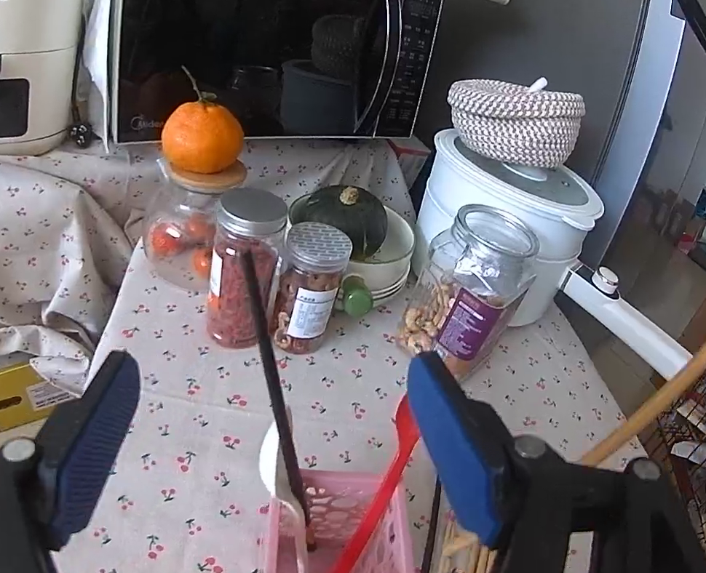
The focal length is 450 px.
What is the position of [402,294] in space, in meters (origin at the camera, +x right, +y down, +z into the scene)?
(0.062, 0.010, 0.564)

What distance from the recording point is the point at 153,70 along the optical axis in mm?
437

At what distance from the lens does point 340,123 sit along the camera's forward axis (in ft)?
2.034

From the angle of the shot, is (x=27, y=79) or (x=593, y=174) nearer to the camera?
(x=27, y=79)

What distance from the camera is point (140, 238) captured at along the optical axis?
55.4cm

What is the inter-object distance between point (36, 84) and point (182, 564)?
52.9 cm

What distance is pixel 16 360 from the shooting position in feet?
1.683

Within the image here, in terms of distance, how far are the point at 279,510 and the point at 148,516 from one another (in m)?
0.130

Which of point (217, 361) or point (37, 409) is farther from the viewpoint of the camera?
point (37, 409)

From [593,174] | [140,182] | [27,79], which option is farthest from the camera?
[593,174]

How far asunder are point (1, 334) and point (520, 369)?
26.67 inches

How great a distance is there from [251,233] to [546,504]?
31.2cm

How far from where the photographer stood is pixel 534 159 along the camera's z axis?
47.4 cm

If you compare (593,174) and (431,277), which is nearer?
(431,277)

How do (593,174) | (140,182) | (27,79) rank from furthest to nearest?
(593,174)
(140,182)
(27,79)

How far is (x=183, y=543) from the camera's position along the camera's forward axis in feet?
0.868

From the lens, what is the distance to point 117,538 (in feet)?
0.812

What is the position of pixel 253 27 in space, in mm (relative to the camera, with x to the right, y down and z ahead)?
(-112, -317, 472)

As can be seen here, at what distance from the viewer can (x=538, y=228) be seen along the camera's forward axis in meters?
0.458

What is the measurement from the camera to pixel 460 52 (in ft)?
2.594

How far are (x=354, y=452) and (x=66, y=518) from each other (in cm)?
33.2

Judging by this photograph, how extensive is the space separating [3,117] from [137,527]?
18.63 inches

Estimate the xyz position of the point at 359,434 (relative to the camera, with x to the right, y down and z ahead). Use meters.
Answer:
(0.009, 0.132, 0.387)
